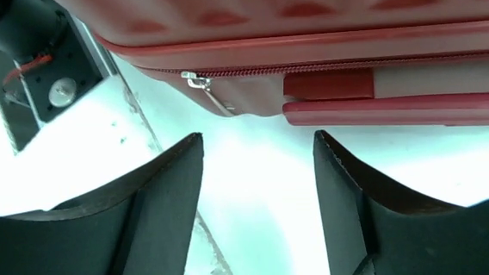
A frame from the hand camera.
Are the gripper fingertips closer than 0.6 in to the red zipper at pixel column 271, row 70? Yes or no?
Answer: No
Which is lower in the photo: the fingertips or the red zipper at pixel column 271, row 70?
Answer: The fingertips
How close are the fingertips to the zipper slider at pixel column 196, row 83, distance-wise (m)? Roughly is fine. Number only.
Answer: 0.04
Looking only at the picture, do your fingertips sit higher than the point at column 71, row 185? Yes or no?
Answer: Yes
